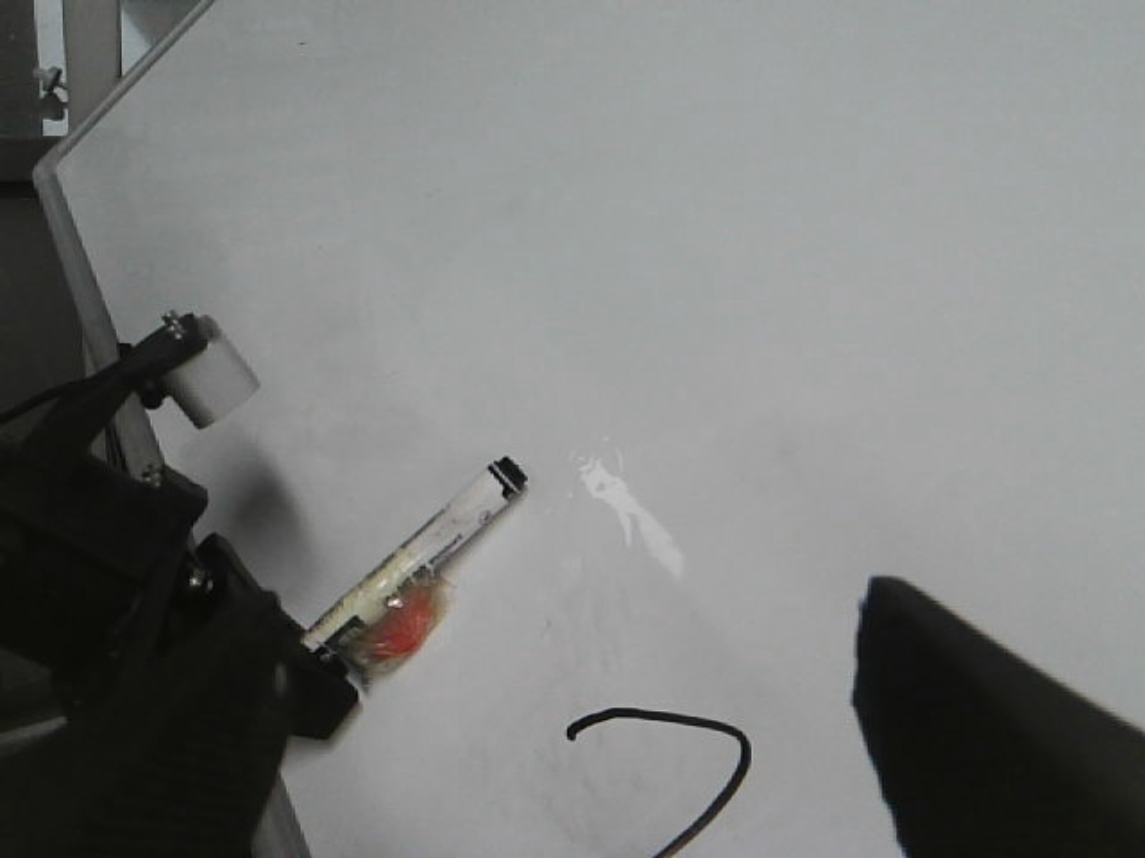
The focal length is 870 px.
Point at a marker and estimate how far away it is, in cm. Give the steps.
Location: (487, 496)
Opposite edges: (337, 651), (519, 469)
Size in pixels = √((519 − 337)² + (651 − 469)²) = 257 px
Real size ≈ 9.5 cm
Distance = focal length × real size ÷ size in pixels = 870 × 9.5 ÷ 257 = 32.2 cm
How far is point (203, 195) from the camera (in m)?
0.553
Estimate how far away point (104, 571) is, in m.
0.257
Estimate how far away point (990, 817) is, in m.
0.085
